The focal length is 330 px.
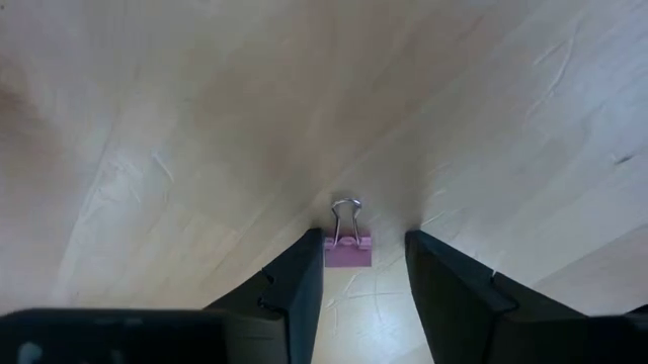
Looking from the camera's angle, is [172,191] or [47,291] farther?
[47,291]

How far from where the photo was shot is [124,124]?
68 millimetres

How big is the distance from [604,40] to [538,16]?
15 mm

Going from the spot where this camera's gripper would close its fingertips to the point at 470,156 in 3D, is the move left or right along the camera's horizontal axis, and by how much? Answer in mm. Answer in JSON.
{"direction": "right", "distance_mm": 24}

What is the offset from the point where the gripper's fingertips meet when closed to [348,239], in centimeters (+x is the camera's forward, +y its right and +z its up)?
(-2.6, -0.5, 0.5)

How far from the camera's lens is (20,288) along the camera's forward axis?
10.9cm

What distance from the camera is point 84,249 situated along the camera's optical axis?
9.2cm

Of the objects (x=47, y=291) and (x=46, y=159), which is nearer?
(x=46, y=159)

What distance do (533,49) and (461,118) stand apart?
1.8cm

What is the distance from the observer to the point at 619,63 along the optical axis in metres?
0.065

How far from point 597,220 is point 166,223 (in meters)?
0.115

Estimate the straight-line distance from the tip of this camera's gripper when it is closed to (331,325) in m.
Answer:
0.030

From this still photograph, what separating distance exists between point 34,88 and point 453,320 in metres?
0.108

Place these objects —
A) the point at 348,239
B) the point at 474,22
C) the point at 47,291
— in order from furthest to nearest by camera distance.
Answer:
the point at 47,291, the point at 348,239, the point at 474,22

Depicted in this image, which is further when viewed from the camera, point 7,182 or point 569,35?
point 7,182

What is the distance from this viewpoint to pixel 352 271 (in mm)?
93

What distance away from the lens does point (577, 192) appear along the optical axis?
82mm

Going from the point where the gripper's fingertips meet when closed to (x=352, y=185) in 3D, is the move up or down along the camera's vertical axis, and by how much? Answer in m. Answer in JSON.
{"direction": "up", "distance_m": 0.019}

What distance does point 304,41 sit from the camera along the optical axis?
0.215 feet

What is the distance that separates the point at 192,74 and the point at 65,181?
42mm

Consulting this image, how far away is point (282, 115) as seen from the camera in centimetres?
6.6

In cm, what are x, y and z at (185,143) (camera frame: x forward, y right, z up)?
(7.1, -3.1, 0.9)

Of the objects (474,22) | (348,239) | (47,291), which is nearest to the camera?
(474,22)

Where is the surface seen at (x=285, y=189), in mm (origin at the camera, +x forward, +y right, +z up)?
(77, -10, -1)

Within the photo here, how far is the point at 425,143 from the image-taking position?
2.94 inches

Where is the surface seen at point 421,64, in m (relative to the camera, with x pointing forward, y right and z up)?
(0.067, 0.019, 0.025)
